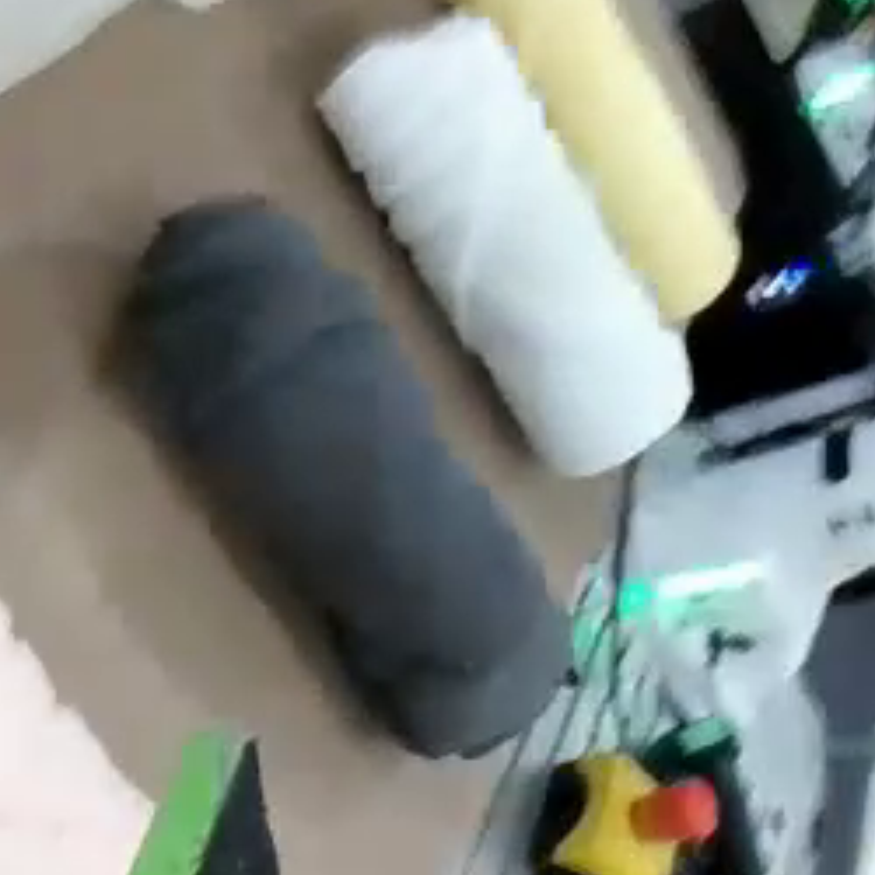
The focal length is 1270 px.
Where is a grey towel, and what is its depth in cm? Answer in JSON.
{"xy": [278, 383], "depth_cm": 36.6}
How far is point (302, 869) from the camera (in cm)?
38.6
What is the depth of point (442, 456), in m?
0.407
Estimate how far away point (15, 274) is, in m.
0.358
